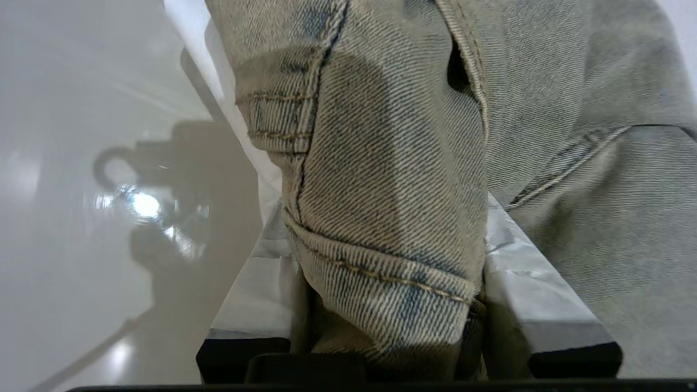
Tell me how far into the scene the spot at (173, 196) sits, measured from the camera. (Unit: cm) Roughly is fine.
Roughly 23 centimeters
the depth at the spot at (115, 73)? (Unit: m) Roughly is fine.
Roughly 0.23 meters
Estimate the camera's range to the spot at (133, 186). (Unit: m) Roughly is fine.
Roughly 0.23 meters
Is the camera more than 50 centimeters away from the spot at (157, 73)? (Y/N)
N
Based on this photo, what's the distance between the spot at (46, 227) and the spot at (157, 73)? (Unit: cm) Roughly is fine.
Roughly 12 centimeters
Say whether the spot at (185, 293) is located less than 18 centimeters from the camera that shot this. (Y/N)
N
